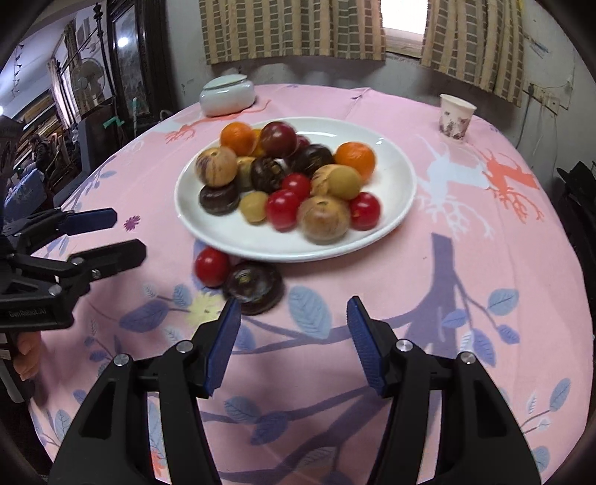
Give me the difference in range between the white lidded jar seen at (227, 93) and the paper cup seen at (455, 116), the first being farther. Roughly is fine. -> around 13 cm
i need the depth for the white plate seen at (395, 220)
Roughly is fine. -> around 16 cm
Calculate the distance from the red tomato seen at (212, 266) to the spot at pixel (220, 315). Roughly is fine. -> around 7 cm
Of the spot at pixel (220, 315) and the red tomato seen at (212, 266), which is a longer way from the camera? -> the red tomato seen at (212, 266)
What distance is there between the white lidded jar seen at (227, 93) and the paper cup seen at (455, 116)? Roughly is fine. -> around 47 cm
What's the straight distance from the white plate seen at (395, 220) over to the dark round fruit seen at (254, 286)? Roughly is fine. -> around 11 cm
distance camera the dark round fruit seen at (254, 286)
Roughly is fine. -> around 15 cm
